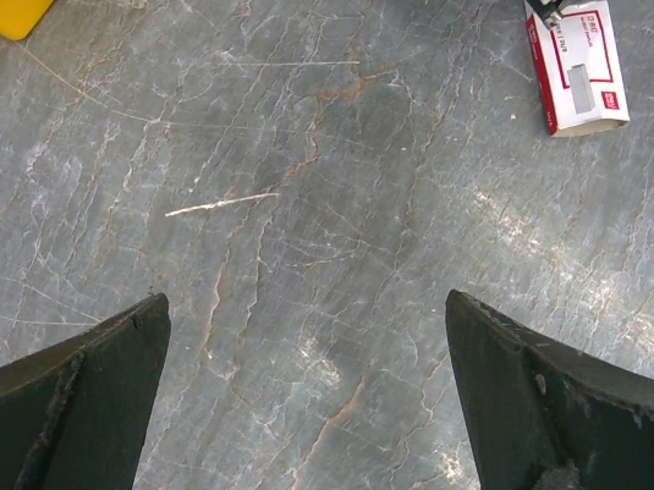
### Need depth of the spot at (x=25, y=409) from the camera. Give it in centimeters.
7.4 centimeters.

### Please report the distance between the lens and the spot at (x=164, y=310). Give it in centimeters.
14.7 centimeters.

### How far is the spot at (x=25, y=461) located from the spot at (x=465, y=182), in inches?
9.6 inches.

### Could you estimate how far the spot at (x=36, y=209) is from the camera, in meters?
0.290 meters.

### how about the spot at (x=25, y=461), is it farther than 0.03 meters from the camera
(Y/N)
Y.

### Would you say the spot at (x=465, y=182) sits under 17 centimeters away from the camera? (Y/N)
N.

